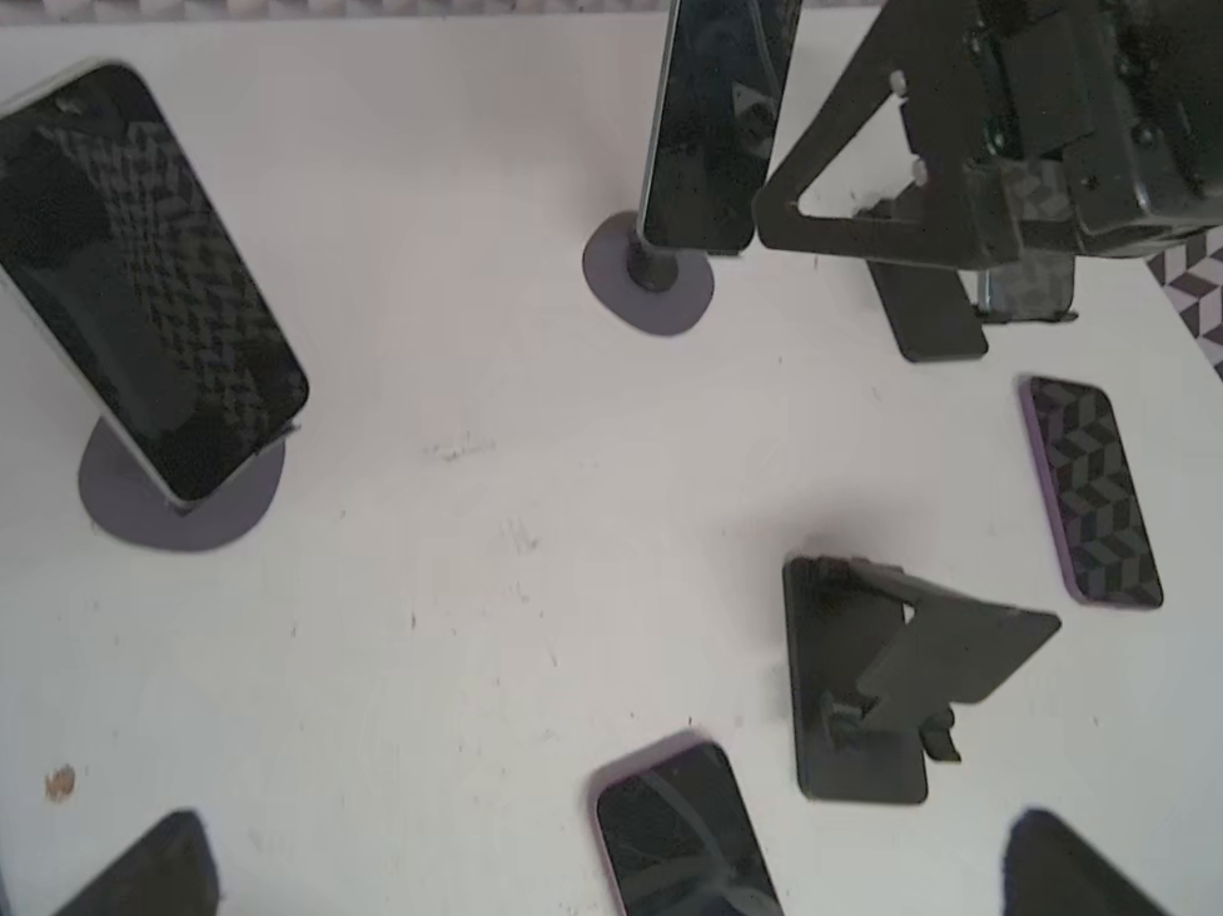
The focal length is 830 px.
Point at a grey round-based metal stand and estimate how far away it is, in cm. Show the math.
Position in the image: (655, 287)
Opposite edges: (587, 244), (705, 311)
Span in the image = sqrt((705 - 587)^2 + (311 - 244)^2) = 136 px
Real span ≈ 8.2 cm
Distance from the camera = focal length * real span / span in the image = 830 * 8.2 / 136 = 50.0 cm
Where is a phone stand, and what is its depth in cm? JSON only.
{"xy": [896, 646], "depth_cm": 36.1}
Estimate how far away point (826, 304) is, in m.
0.564
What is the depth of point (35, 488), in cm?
36.6
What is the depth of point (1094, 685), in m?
0.494
